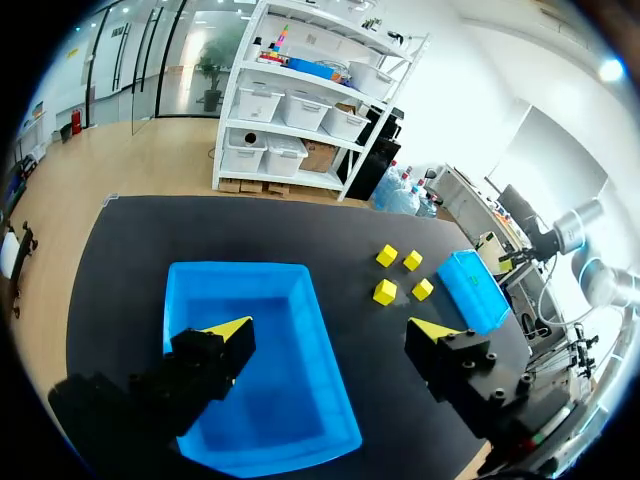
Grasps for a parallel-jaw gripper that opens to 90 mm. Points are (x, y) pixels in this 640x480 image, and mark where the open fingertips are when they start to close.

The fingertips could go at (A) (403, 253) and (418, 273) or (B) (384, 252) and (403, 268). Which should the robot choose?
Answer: A

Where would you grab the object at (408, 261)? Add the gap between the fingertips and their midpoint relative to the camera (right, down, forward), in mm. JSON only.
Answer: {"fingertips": [[401, 255], [418, 269]], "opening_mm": 52, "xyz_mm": [188, 43, 468]}

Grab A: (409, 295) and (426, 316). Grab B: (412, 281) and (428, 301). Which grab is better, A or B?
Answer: B

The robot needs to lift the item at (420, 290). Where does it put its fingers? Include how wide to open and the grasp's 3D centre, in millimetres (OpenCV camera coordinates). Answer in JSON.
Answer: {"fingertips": [[410, 282], [429, 299]], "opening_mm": 59, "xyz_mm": [193, 100, 415]}

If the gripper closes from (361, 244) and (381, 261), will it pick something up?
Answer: No

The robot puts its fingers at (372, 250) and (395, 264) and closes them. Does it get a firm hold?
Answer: Yes

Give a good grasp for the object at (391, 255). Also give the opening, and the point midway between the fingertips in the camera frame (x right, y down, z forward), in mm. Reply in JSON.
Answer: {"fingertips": [[375, 250], [393, 265]], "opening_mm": 52, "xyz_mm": [117, 30, 440]}

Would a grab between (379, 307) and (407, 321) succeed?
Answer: No

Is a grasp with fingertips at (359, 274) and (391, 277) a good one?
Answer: No

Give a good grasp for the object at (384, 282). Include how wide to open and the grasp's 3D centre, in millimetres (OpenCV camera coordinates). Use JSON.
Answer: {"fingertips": [[364, 285], [398, 301]], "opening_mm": 77, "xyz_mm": [95, 90, 368]}

